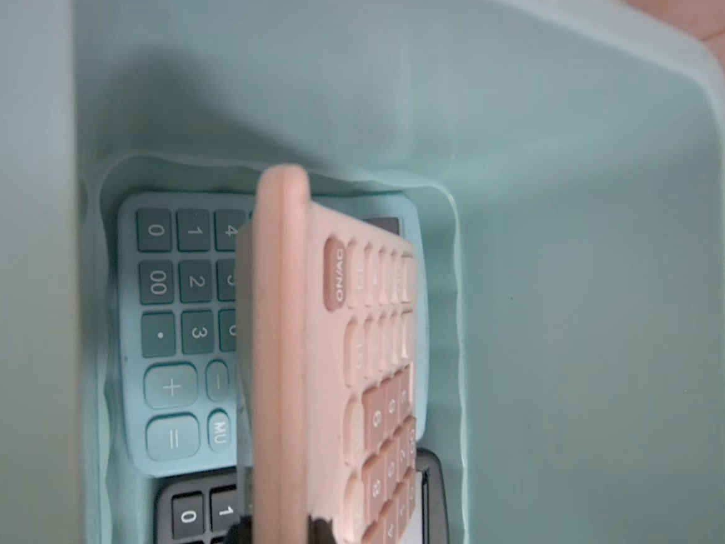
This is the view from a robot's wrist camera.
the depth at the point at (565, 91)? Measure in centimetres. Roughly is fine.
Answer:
Approx. 14 cm.
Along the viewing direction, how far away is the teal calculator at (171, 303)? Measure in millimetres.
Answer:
Approx. 166 mm.
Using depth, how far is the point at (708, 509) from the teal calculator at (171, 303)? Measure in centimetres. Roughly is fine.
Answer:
Approx. 20 cm.
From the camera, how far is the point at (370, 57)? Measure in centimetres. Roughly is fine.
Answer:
Approx. 11 cm.
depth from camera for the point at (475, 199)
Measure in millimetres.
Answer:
Approx. 213 mm.
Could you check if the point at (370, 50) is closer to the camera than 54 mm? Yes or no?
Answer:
No.
